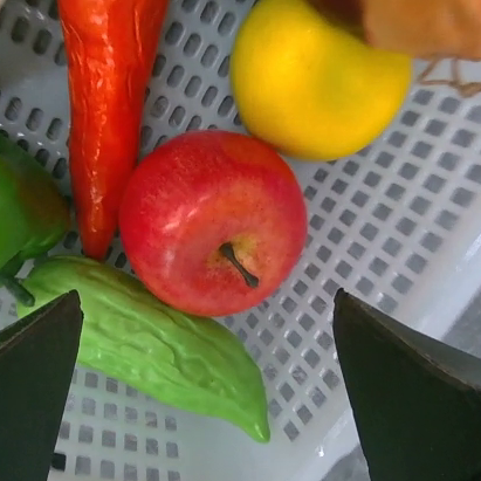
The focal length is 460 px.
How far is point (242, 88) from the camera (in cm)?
18.2
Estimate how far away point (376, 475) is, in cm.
11.2
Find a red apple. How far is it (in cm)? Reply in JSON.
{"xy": [212, 220], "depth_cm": 17.0}
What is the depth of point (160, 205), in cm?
16.9
